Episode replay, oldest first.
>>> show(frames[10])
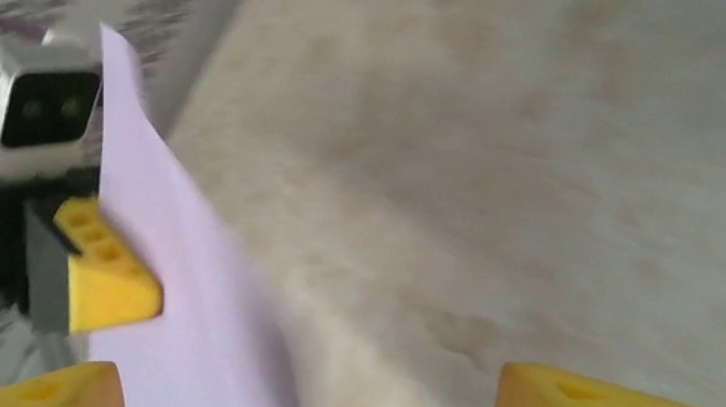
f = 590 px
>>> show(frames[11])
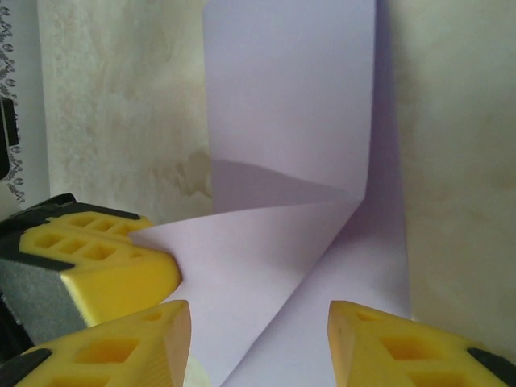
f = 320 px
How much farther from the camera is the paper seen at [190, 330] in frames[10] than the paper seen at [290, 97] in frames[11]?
10.1 cm
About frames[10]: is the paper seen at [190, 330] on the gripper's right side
no
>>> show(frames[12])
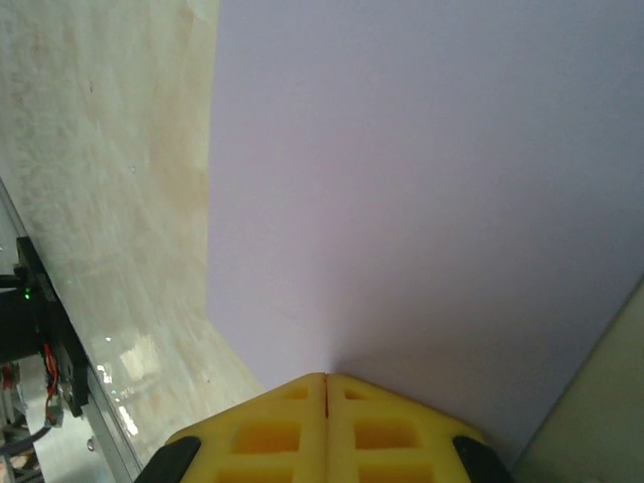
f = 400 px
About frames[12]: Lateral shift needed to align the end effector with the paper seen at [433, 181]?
right: 1.9 cm
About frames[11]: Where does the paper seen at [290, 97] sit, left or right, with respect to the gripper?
right
